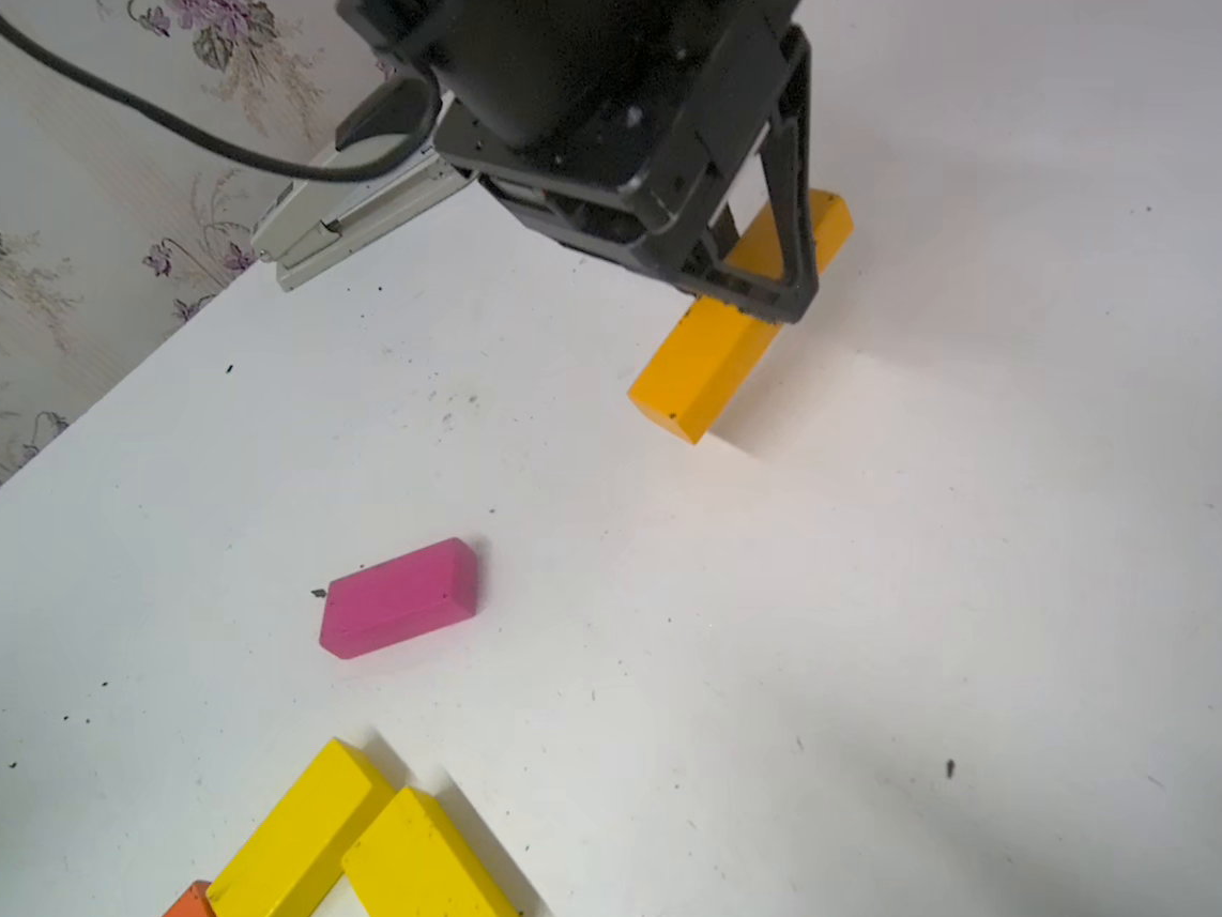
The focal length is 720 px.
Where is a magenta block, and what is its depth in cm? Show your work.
Location: (408, 597)
Endpoints: (321, 628), (477, 571)
Size in the image = √((477 − 321)² + (628 − 571)²) = 166 px
Actual size ≈ 6.6 cm
Depth = focal length × actual size / size in the image = 720 × 6.6 / 166 = 28.6 cm
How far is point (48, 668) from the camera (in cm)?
35.4
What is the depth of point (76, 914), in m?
0.271
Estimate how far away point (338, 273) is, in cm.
45.7
